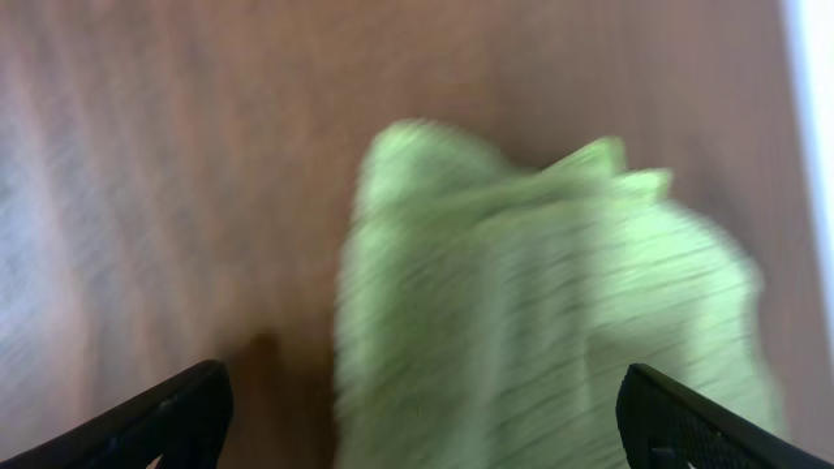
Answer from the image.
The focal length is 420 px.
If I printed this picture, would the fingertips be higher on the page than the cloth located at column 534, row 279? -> No.
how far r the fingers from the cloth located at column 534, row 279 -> 6.8 cm, roughly.
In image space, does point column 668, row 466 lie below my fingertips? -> Yes.
